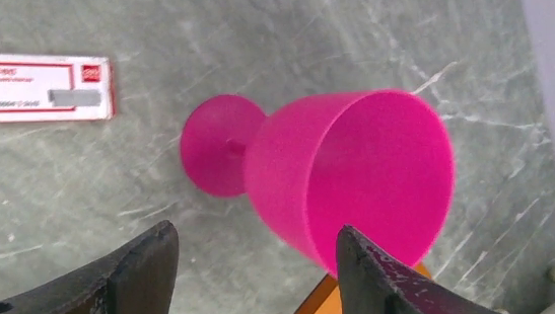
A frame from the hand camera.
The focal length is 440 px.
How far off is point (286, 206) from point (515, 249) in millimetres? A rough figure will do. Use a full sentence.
The actual distance between point (515, 249) and point (286, 206) is close to 464 millimeters.
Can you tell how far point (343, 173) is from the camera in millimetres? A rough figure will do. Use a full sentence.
Seen from the camera, point (343, 173) lies at a depth of 243 millimeters.
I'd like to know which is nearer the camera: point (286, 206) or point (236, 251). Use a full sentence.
For point (286, 206) versus point (236, 251), closer to the camera is point (286, 206).
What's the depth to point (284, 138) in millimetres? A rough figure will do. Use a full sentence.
Looking through the camera, point (284, 138) is about 185 millimeters away.
